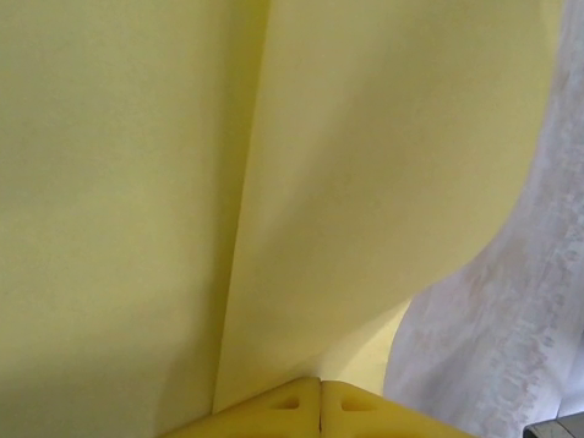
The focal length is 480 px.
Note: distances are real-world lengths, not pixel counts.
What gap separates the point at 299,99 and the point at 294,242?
2.2 cm

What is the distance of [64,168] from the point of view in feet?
0.160

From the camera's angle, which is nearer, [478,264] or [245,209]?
[245,209]

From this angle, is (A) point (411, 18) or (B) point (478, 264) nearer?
(A) point (411, 18)

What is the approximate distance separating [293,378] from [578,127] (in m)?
0.210

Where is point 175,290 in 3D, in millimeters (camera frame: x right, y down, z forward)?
(-15, 9, 63)

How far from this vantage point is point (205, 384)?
0.238ft

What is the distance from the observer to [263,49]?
0.213 feet

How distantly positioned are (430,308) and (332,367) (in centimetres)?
5.2

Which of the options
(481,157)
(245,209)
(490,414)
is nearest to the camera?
(245,209)

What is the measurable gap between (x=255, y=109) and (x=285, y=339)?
0.128 feet

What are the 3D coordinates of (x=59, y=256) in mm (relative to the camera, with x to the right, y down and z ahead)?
(-24, 4, 51)

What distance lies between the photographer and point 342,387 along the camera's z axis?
3.34 inches

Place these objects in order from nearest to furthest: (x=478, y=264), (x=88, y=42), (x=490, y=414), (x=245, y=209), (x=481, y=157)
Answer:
(x=88, y=42)
(x=245, y=209)
(x=481, y=157)
(x=478, y=264)
(x=490, y=414)

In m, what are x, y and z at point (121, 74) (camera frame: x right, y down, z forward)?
(-0.017, -0.015, 0.050)

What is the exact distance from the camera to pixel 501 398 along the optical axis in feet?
0.832

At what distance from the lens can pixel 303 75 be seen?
7.0 cm

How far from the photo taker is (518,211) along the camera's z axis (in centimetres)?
18.3

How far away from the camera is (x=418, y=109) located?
0.093 m

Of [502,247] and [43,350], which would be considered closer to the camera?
[43,350]

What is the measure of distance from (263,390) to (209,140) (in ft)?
0.153

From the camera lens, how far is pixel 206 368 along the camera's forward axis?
7.2 centimetres

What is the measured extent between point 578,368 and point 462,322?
535mm
